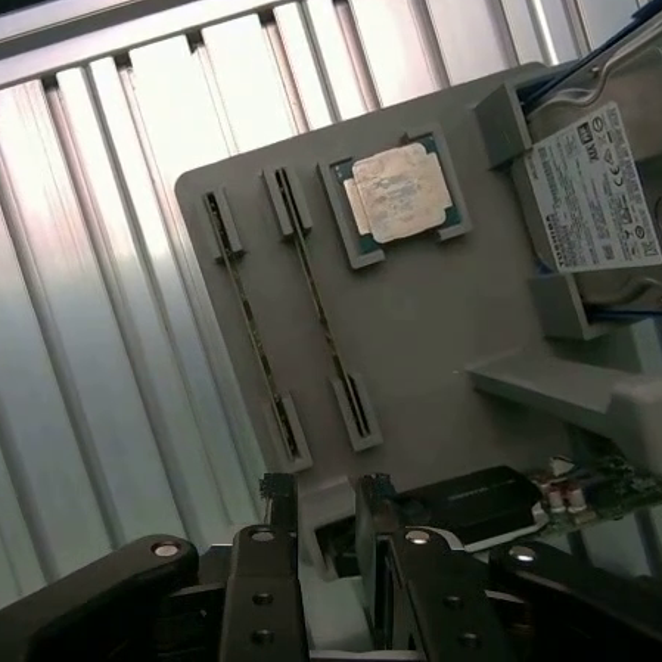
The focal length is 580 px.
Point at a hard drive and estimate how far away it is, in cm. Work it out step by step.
Location: (630, 176)
Opposite edges: (631, 31), (631, 311)
Size in the image = 311 - 31 = 280 px
Physical size ≈ 10.9 cm
Distance = focal length × physical size / size in the image = 580 × 10.9 / 280 = 22.6 cm
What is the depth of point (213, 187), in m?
0.277
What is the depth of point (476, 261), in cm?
30.3
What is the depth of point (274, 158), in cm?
29.9
